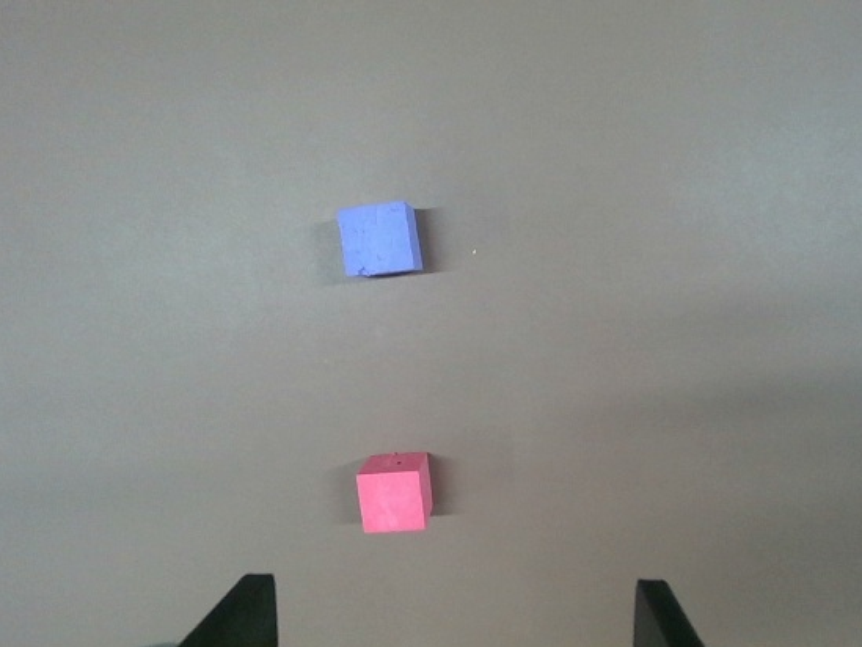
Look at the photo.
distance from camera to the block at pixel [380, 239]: 53.2 centimetres
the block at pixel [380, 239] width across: 6.6 centimetres
